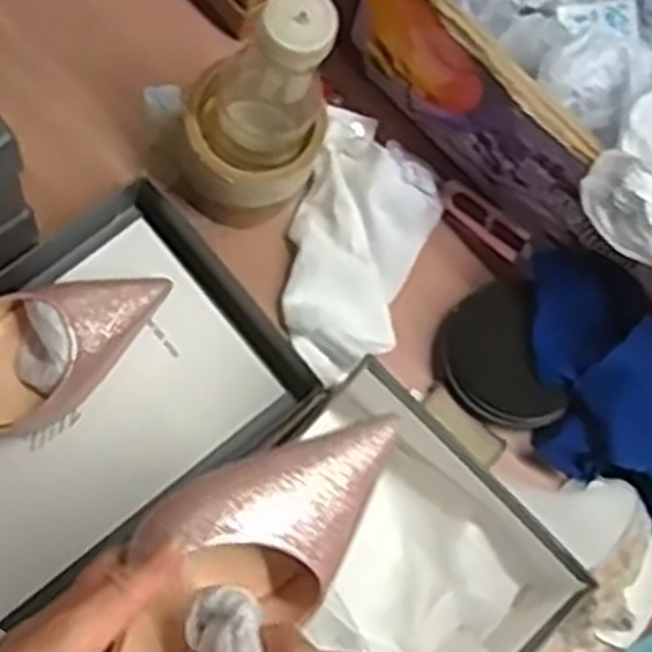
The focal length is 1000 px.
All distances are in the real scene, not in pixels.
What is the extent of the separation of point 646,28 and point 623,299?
0.178 m

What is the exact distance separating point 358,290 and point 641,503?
0.220 m

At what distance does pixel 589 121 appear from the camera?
0.600 metres

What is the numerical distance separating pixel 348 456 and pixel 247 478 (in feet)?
0.153

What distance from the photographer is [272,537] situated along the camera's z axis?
43.1cm

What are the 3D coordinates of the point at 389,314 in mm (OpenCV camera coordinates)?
(39, -7, 675)

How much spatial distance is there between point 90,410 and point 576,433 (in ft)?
1.000

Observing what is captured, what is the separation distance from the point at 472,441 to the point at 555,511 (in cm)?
6.5

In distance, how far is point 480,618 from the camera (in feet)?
2.049

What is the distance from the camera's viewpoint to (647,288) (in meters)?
0.634

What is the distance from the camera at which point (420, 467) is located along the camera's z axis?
2.094 feet

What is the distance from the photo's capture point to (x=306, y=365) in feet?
2.154

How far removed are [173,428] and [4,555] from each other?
135mm

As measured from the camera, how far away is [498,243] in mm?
696

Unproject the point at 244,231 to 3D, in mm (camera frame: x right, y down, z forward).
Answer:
(-57, -64, 678)

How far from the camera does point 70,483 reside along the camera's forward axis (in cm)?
62.0

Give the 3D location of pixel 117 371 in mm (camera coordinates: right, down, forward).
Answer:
(-136, 30, 633)

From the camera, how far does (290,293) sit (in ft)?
2.155
